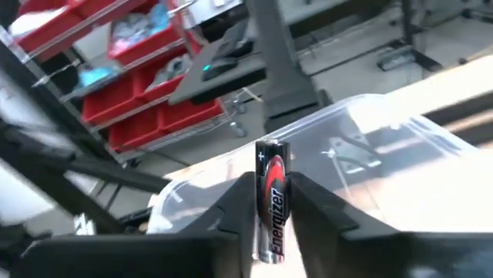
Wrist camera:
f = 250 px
- depth of the Energizer battery at pixel [271, 202]
Roughly is fine. Reply in plain English.
- It's about 4 inches away.
